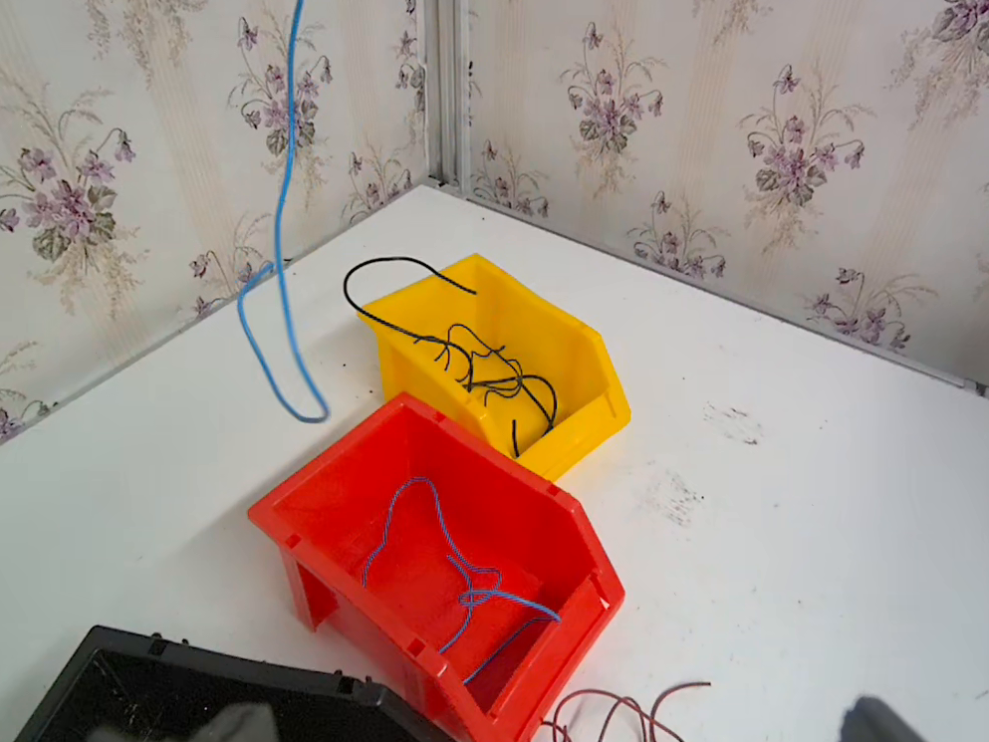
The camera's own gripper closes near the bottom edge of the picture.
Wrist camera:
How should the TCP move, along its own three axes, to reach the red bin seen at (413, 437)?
left by 9.5 cm; down by 15.9 cm; forward by 30.9 cm

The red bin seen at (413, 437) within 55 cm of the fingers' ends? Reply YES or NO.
YES

